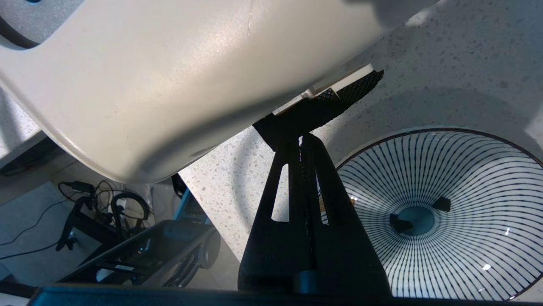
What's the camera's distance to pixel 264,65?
~65 mm
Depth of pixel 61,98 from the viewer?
~70 mm
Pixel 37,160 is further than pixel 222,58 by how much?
~1401 mm
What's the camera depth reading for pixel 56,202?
~1539 mm
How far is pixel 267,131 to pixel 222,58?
~56 mm
